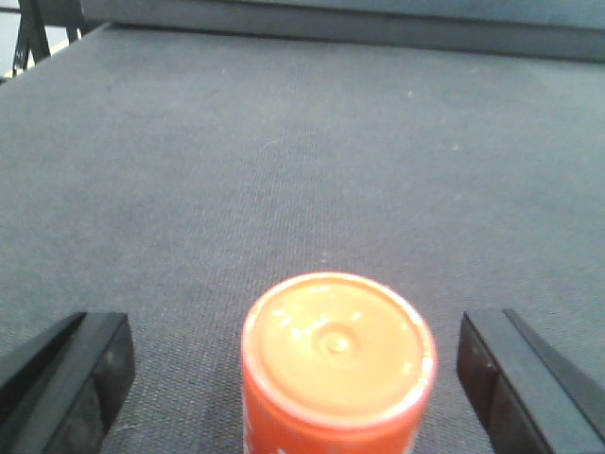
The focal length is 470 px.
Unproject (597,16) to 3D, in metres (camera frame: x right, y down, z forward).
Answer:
(0.374, -0.234, 0.573)

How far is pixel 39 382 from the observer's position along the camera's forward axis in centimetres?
8.5

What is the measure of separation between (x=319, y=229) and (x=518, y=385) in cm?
19.2

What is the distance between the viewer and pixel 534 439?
71 mm

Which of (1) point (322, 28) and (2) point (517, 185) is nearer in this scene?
(2) point (517, 185)

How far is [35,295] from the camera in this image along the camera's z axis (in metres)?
0.212

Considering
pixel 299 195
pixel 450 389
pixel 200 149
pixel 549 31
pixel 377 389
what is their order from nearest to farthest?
pixel 377 389 < pixel 450 389 < pixel 299 195 < pixel 200 149 < pixel 549 31

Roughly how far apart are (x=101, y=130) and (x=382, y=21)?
38.5cm

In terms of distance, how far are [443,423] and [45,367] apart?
146mm

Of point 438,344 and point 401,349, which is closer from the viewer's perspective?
point 401,349

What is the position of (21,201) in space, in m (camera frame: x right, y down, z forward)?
(-0.154, -0.003, 0.268)

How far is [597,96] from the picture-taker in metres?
0.513

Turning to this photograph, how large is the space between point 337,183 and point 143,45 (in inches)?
12.37

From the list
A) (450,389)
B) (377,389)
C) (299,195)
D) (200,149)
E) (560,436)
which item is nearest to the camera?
(560,436)

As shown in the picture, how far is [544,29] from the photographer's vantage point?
1.914 feet

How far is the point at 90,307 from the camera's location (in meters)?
0.209

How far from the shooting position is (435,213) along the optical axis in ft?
0.974

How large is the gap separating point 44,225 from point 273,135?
0.176 m

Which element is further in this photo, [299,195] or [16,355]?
[299,195]

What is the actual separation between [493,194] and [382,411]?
0.857ft

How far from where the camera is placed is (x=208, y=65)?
48.0 cm

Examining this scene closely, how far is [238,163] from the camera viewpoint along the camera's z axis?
326 mm

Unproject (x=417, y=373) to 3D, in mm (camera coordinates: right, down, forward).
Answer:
(30, 40, 113)
